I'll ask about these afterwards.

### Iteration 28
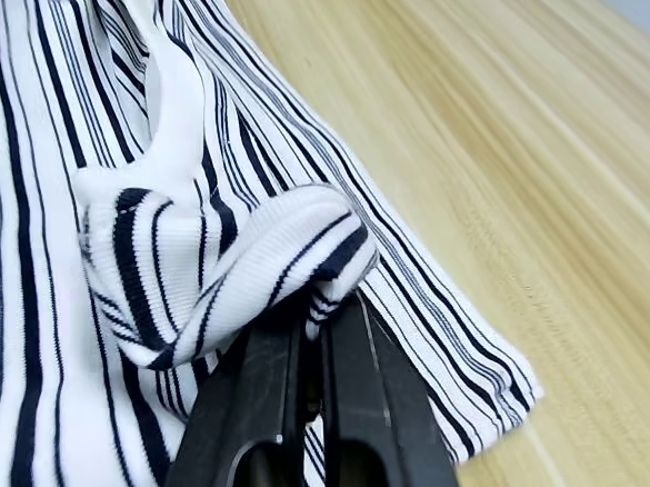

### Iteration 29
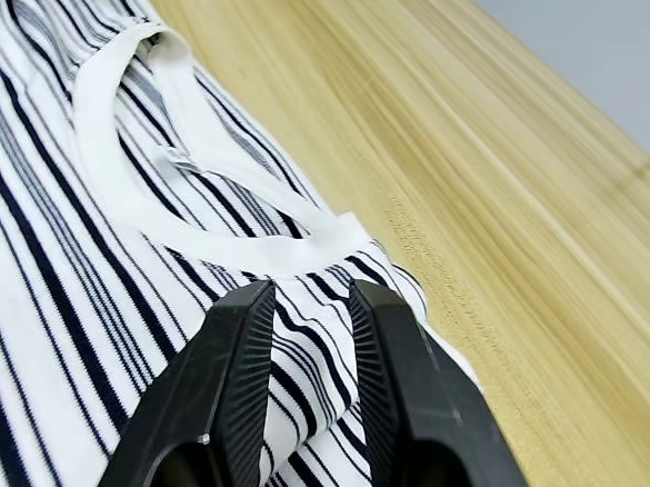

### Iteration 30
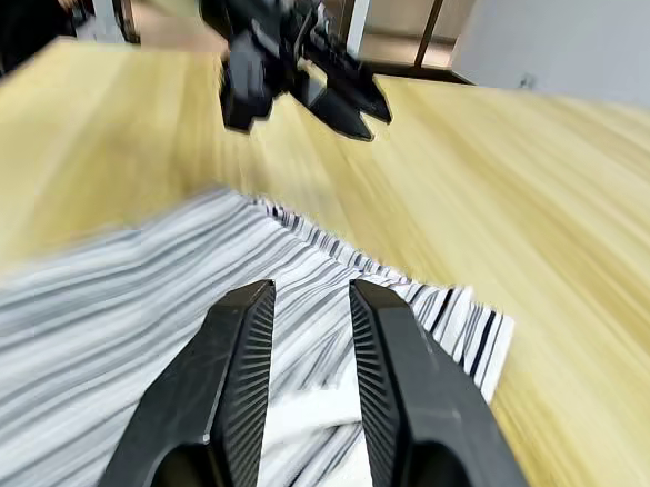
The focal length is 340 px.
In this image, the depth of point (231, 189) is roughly 28.4 centimetres.
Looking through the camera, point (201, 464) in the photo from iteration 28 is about 5.0 centimetres away.
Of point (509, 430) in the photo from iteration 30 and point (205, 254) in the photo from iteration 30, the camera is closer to point (509, 430) in the photo from iteration 30.
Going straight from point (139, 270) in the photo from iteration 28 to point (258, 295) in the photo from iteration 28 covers 2.4 centimetres.
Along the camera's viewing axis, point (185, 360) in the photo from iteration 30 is 6.1 centimetres out.
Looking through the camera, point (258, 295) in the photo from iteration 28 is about 6.4 centimetres away.
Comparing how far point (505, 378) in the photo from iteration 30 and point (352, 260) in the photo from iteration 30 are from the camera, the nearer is point (505, 378) in the photo from iteration 30.
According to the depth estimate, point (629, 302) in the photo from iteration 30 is 25.1 centimetres from the camera.
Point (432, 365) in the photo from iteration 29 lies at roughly 6.0 centimetres from the camera.
